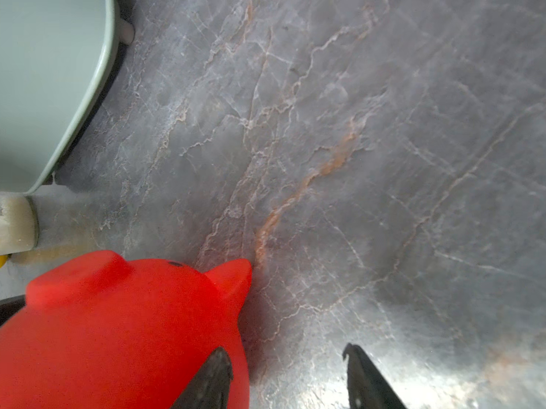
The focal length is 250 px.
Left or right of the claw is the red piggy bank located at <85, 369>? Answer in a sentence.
To grasp the red piggy bank located at <85, 369>, the jaws have to slide left.

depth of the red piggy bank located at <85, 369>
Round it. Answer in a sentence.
The depth of the red piggy bank located at <85, 369> is 0.09 m.

